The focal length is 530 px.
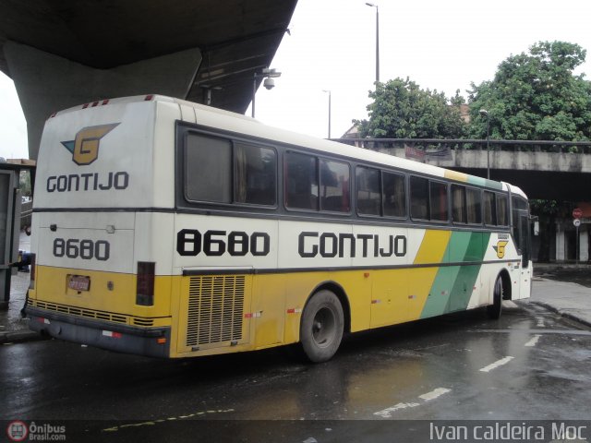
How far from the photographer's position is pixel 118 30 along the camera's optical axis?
1278 cm

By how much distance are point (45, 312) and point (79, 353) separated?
1.83 metres

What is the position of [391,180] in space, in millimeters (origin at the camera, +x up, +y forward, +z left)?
(694, 9023, -1630)

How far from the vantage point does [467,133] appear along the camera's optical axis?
38.6 meters

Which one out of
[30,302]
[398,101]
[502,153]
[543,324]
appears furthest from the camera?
[398,101]

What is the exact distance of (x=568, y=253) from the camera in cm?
4325

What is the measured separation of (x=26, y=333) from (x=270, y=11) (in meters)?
9.54

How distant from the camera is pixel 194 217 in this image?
5879 mm

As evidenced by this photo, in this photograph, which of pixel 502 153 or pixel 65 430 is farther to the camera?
pixel 502 153

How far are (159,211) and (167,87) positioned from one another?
1111cm

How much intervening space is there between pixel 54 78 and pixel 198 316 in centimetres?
1158

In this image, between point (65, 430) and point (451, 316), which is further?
point (451, 316)

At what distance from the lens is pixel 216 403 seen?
5676mm

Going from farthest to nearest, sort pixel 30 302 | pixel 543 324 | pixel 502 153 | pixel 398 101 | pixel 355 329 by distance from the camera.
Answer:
pixel 398 101, pixel 502 153, pixel 543 324, pixel 355 329, pixel 30 302

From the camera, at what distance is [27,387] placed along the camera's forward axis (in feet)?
20.4

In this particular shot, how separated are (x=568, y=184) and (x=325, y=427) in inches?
1348

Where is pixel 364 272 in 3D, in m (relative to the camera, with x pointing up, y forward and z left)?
(-0.80, 8.33, -1.07)

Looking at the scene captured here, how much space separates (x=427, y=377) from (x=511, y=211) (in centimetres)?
769

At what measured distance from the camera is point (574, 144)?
2806 centimetres

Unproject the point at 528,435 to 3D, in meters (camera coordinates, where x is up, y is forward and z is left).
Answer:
(-1.98, 4.95, -2.16)

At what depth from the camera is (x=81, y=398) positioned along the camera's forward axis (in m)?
5.79

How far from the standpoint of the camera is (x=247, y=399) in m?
5.85

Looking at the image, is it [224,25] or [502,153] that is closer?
[224,25]
